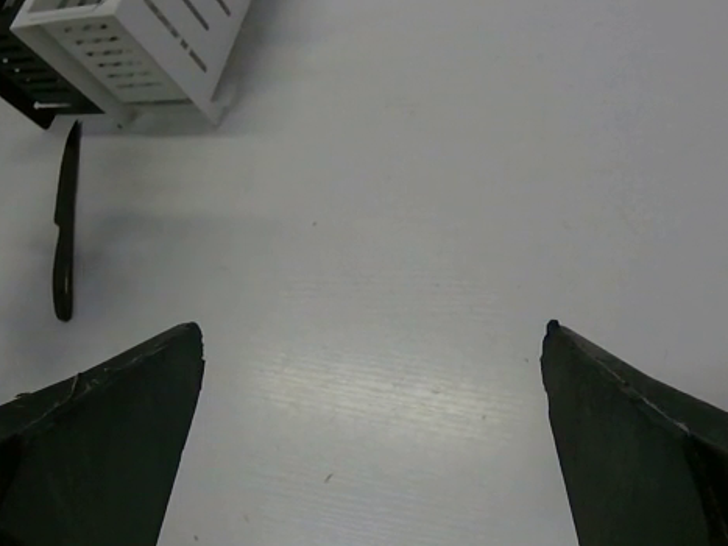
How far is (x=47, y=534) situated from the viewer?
0.09m

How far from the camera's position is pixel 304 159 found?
0.48m

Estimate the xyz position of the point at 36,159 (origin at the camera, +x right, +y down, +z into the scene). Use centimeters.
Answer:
(-31.9, -11.0, 60.5)

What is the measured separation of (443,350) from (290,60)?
30.3cm

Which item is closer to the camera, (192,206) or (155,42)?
(155,42)

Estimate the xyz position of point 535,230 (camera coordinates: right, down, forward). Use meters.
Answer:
(0.110, -0.027, 0.387)

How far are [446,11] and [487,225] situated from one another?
0.668ft

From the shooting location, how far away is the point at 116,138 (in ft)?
1.89

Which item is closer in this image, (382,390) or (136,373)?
(136,373)

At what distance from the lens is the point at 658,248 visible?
354mm

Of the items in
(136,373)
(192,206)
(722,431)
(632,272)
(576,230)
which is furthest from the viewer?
(192,206)

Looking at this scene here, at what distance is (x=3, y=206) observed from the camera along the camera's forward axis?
59.3 centimetres

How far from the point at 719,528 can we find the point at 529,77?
416mm

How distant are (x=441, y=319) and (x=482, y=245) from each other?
2.19 inches

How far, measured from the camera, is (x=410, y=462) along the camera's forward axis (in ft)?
1.17

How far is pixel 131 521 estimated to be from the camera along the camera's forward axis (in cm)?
11.2

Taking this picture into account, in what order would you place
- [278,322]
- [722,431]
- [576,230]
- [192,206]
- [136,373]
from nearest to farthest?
1. [722,431]
2. [136,373]
3. [576,230]
4. [278,322]
5. [192,206]

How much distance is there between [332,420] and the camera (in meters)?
0.39

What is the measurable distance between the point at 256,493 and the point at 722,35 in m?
0.43

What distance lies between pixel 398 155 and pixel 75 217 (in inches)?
11.79

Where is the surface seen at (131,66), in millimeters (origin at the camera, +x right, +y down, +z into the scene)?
(-184, -164, 489)

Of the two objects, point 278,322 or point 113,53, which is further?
point 113,53

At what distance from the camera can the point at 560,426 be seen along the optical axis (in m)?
0.13
